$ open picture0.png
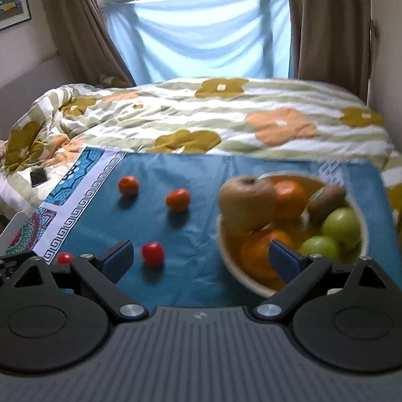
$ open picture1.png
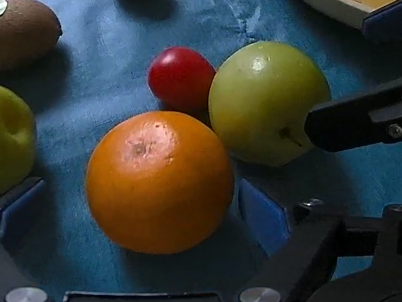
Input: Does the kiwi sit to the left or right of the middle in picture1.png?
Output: left
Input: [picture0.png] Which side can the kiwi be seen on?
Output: right
